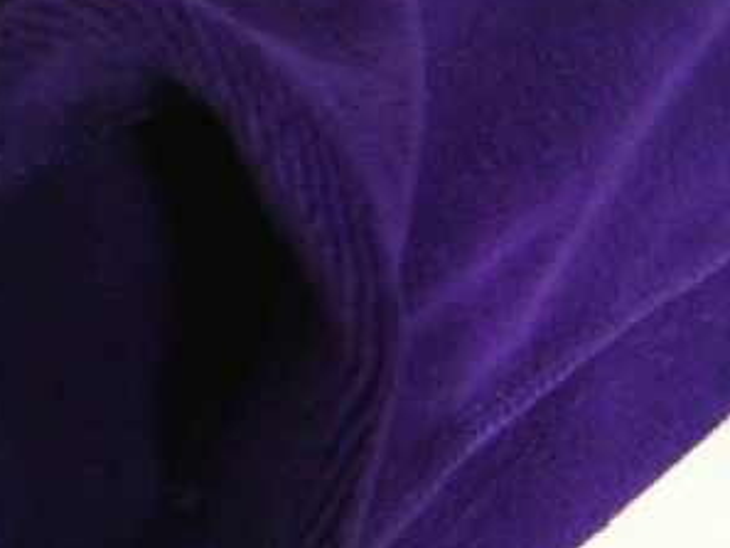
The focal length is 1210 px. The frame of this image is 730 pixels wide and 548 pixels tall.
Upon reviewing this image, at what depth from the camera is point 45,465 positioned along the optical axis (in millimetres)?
129

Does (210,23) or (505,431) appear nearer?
(210,23)

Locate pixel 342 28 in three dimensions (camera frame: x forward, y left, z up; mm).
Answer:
(137, 3, 27)

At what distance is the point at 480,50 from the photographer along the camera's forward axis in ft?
0.506

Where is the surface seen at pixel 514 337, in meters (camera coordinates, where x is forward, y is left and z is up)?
(0.160, -0.019, -0.008)

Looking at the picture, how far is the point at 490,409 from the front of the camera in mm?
160

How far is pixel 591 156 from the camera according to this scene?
6.39 inches

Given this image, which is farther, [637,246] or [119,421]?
[637,246]

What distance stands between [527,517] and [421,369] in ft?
0.116

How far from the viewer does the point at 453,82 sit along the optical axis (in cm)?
15.1

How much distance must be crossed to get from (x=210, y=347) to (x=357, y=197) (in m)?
0.027

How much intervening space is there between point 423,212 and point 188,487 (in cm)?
4.3

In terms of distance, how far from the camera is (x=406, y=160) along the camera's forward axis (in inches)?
5.51

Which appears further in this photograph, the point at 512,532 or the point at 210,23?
the point at 512,532

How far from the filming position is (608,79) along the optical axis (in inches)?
6.43

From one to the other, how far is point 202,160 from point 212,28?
0.022 metres

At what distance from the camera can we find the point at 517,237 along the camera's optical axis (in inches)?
6.14

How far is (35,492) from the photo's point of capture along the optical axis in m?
0.128

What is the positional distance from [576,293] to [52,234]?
0.249ft

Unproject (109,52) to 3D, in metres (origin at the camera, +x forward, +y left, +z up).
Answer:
(0.117, 0.025, 0.021)
